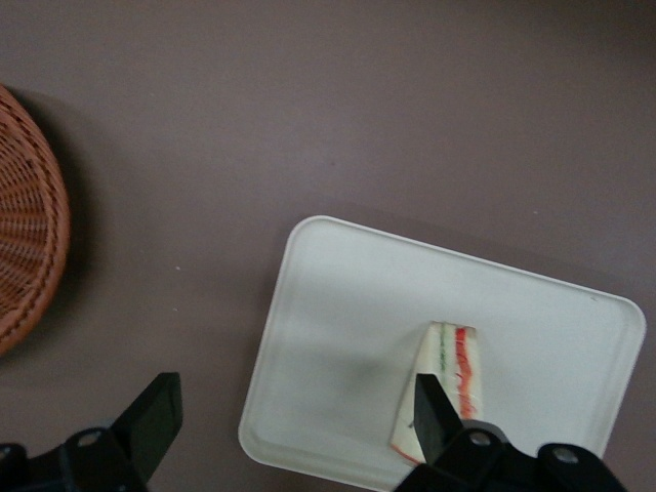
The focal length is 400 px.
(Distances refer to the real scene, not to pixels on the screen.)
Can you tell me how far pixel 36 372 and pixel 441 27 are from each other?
0.539 meters

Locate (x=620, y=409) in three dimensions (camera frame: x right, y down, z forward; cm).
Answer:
(31.0, 16.9, 42.2)

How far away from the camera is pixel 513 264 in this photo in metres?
0.408

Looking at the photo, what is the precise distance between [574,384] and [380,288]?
0.231 meters

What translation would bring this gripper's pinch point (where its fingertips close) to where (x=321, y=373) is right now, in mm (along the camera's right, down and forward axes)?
(2, 75, 251)

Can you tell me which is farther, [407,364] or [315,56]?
[407,364]

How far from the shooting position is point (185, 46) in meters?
0.386

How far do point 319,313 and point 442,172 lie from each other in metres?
0.189

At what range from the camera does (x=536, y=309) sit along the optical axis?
1.345 feet

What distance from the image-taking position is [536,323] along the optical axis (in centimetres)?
41.1

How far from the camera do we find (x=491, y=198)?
403 mm

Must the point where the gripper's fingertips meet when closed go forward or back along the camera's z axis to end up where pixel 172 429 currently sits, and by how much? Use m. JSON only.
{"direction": "back", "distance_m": 0.023}

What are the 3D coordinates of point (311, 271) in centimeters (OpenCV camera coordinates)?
(-2.0, 2.0, 40.4)

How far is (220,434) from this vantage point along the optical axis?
41.9cm

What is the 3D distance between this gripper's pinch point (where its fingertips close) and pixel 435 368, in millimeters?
256

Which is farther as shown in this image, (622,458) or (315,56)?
(622,458)

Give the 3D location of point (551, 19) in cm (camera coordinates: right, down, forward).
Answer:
(21.8, -22.8, 38.9)

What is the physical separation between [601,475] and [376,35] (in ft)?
1.305

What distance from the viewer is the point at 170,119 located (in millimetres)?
391

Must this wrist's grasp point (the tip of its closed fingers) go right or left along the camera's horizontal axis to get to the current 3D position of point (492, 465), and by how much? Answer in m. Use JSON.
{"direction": "right", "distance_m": 0.051}

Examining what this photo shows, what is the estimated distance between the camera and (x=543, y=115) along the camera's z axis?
39.6cm

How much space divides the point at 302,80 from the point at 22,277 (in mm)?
334

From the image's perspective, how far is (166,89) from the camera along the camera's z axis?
0.388m

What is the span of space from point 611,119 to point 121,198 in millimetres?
498
